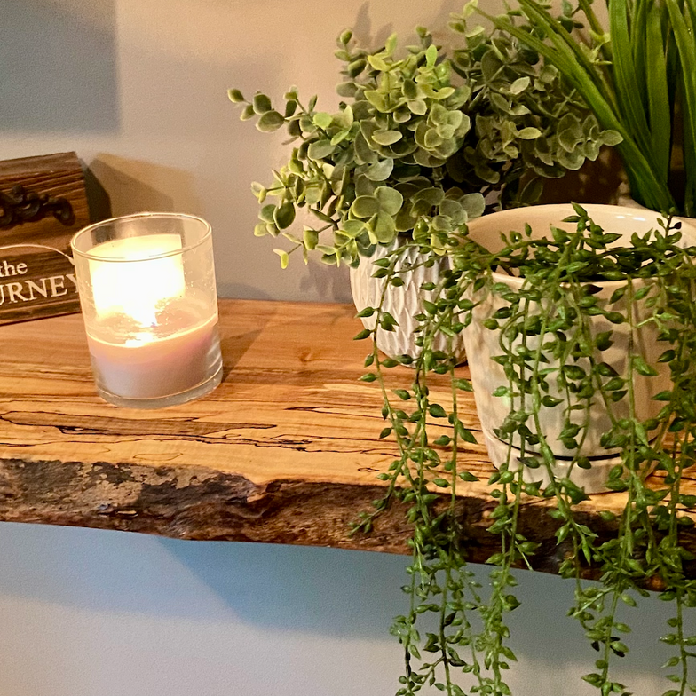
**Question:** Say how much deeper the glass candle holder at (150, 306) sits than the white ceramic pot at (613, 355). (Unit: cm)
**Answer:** 13.3

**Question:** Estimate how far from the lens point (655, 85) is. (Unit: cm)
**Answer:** 58.6

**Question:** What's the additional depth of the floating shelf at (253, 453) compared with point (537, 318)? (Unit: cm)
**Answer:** 9.3

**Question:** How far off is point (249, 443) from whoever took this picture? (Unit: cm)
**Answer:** 59.0

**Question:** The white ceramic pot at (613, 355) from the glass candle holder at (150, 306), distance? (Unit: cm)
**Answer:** 25.5

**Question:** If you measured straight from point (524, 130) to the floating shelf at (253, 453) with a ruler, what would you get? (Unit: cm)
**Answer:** 21.0

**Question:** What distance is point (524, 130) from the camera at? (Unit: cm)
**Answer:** 59.1

